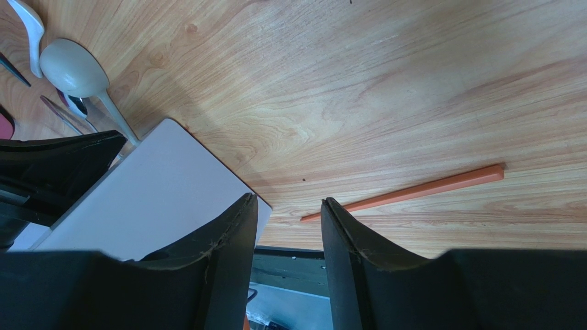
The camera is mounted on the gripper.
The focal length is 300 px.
1. Tell me the sideways offset of the orange-brown chopstick seen at (488, 174) relative to the end effector. (in mm)
Right: 110mm
2. The large white spoon seen at (74, 72) sideways from the fingers: how far (mm)?
Left: 170mm
3. Estimate the distance from the camera to the large white spoon seen at (74, 72). (in mm)
231mm
